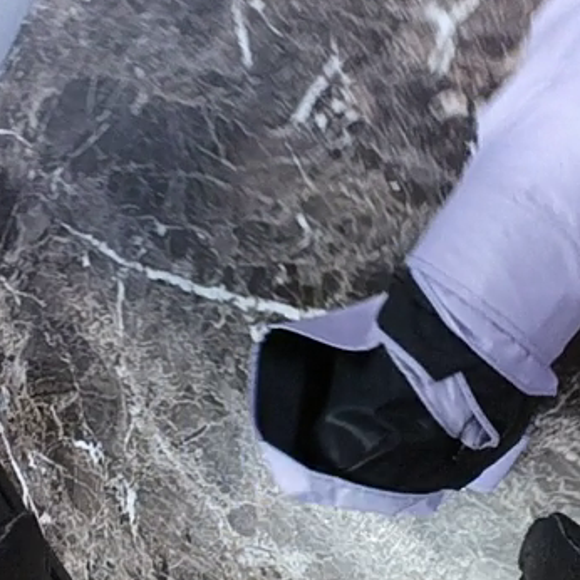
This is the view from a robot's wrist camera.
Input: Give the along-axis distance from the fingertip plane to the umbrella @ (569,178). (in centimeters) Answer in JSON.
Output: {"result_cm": 6.3}
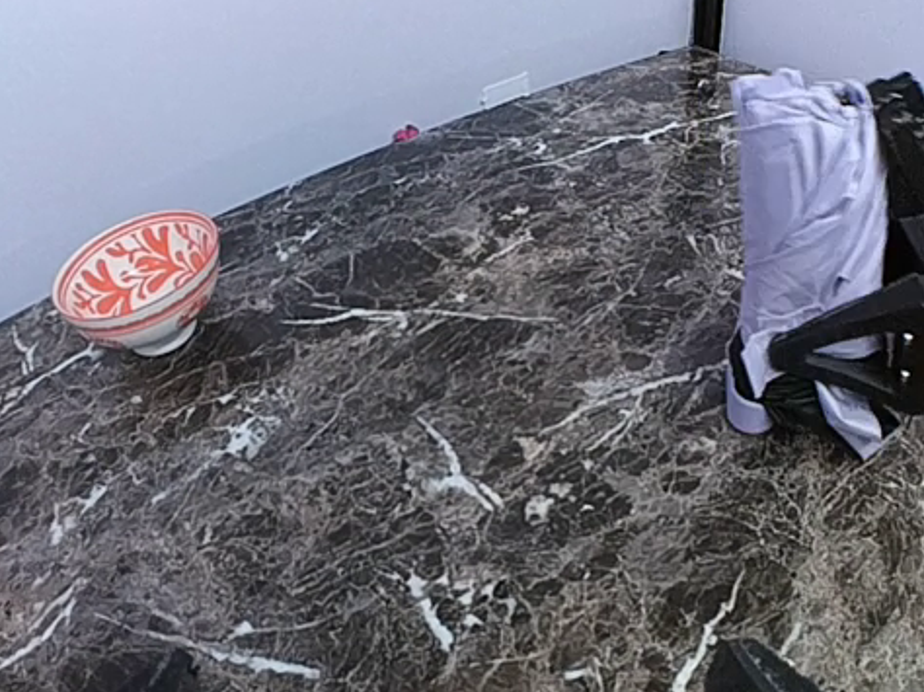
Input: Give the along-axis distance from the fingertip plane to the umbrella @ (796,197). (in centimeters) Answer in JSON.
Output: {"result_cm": 17.6}
